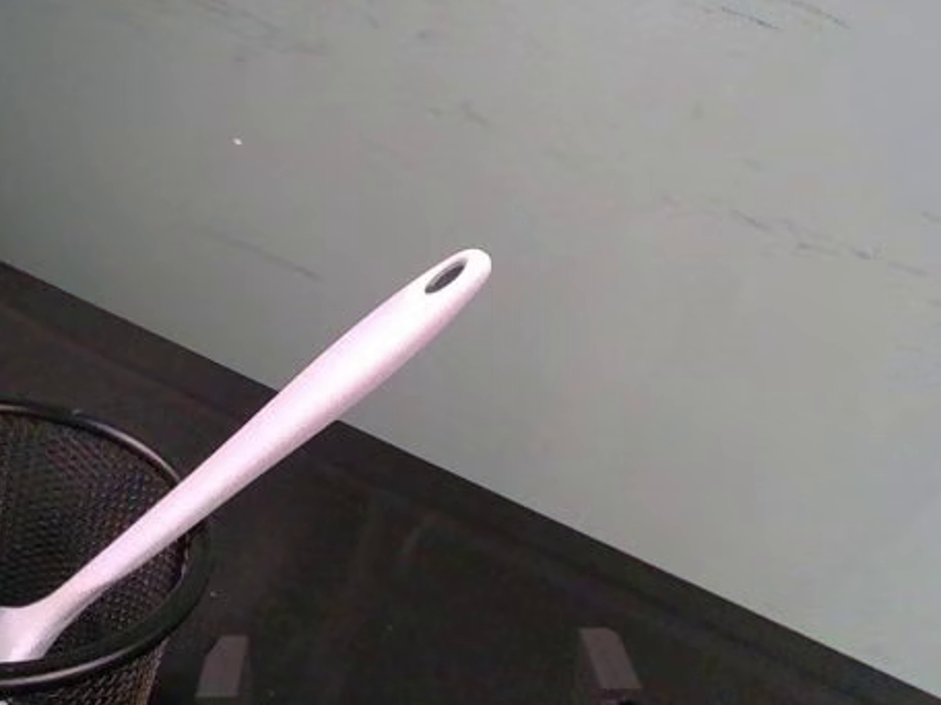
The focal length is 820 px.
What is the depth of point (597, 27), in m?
0.617
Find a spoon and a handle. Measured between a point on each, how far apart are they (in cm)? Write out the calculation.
Spoon: pixel (3, 635), depth ≈ 19.2 cm
Handle: pixel (407, 322), depth ≈ 17.6 cm
Gap in the image plane ≈ 12.0 cm
Depth gap = 19.2 − 17.6 = 1.6 cm
Distance = √(gap in the image plane² + depth gap²) = √(12.0² + 1.6²) = 12.1 cm
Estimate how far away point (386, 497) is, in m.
0.394
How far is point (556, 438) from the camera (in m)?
0.750
